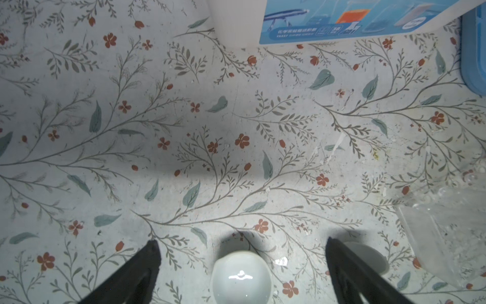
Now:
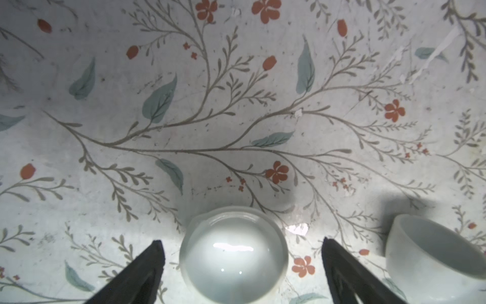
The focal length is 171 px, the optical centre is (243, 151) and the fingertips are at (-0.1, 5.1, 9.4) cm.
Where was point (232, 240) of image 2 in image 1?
[240, 273]
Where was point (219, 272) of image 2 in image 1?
[233, 297]
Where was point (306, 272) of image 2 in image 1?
[293, 293]
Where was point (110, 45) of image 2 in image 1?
[166, 171]
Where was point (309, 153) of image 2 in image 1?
[278, 211]
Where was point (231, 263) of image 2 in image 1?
[240, 289]
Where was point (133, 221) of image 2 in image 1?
[178, 270]
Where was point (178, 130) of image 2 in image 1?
[202, 209]
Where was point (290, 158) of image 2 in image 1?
[267, 216]
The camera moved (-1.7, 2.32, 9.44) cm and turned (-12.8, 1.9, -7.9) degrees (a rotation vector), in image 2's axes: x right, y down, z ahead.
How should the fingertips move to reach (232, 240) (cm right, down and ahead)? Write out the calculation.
Same point in image 1: (240, 273)
Lens distortion: small, but non-square pixels can throw off triangulation
Estimated depth: about 11.0 cm
Right of the camera: about -0.7 cm
Down from the camera: about 5.3 cm
From the fingertips = (right, down, depth) - fingertips = (-0.7, 5.3, 11.0) - (-0.1, 5.1, 9.4) = (-0.6, 0.2, 1.6) cm
Between the fingers? maybe
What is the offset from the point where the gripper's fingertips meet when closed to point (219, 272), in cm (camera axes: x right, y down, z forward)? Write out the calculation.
Same point in image 1: (233, 297)
Lens distortion: small, but non-square pixels can throw off triangulation
Estimated depth: about 11.0 cm
Right of the camera: about -1.6 cm
Down from the camera: about 7.3 cm
From the fingertips = (right, down, depth) - fingertips = (-1.6, 7.3, 11.0) - (-0.1, 5.1, 9.4) = (-1.5, 2.2, 1.6) cm
Between the fingers? no
